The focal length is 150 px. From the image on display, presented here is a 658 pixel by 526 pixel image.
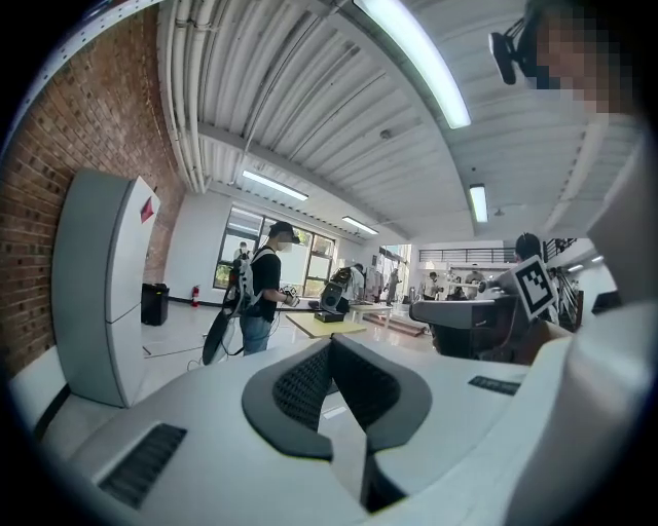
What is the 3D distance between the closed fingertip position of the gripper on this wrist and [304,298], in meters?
4.601

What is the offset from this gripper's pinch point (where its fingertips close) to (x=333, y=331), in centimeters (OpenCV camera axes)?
(1.2, 50.9, 107.4)

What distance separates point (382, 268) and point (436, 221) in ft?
7.311

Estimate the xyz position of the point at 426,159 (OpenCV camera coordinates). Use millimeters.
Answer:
(1242, -1336, 1632)

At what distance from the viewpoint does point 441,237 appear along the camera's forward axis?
3.738m

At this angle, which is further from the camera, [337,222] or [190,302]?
[337,222]

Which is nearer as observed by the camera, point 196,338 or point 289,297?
point 289,297

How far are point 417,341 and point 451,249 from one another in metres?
3.012

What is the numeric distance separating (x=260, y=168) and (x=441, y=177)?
9.725ft

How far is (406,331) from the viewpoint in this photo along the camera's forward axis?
355.5 centimetres

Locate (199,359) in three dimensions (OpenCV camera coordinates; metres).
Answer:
(-1.397, 1.043, 1.196)

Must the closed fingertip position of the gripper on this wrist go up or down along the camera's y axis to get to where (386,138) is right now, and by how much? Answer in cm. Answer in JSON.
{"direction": "up", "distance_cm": 144.8}

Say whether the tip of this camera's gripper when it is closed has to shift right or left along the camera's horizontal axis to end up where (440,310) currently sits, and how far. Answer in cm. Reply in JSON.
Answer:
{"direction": "right", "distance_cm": 11.7}

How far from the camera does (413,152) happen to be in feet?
5.189

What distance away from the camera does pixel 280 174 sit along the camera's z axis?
8.313 ft

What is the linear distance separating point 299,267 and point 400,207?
311.6 centimetres

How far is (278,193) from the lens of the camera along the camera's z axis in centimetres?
329.9

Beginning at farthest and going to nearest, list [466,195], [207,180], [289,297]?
[207,180]
[466,195]
[289,297]

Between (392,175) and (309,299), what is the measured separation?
384.6 centimetres

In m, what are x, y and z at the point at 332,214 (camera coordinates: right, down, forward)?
(0.038, -1.278, 4.073)

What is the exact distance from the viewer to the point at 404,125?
4.104 ft

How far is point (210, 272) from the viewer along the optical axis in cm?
300.0

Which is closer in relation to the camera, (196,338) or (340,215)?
(196,338)

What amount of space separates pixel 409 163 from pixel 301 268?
12.199ft

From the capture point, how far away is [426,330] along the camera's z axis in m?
3.704

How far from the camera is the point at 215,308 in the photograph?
2890 mm

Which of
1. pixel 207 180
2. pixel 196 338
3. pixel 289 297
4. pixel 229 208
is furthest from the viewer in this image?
pixel 229 208
